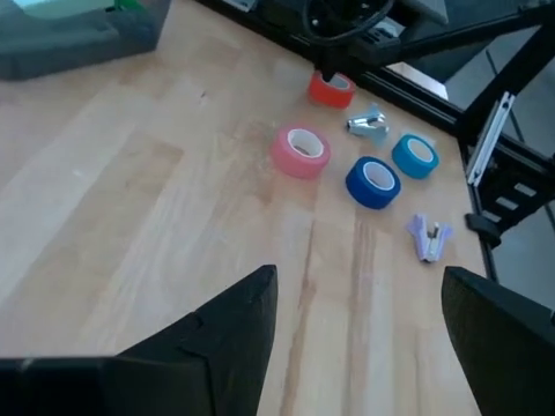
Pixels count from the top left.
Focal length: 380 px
Q: With respect to the gripper, is the grey bin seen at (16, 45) located on the left or on the right?
A: left
Q: How far ahead of the fingertips, along the gripper's axis, is the red tape roll seen at (333, 93) in centimetres? Leave out the unit.
A: 43.0
Q: Say whether I should move up or down, in my camera's view, to point at the red tape roll seen at (333, 93).
A: up
Q: Along the line the hand is pointing, how far ahead of the fingertips does the grey bin lie in centimetres? Leave out the unit.
A: 23.4
Q: Compute the up-down displacement of the grey bin from the gripper's pointing axis in the tool frame. [centimetres] Leave out the unit. Count down as positive.
A: -8.0
